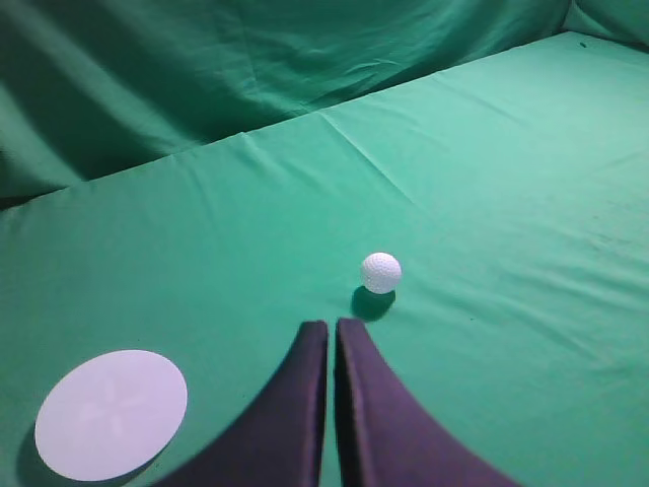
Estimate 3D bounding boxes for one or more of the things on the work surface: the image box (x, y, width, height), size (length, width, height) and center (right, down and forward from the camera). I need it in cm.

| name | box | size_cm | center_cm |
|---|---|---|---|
| white plate | [34, 350, 154, 131] | [11.0, 11.0, 1.6] | [-17.4, 13.8, 41.9] |
| white ball | [362, 253, 40, 41] | [3.4, 2.4, 4.1] | [5.5, 3.4, 47.8] |

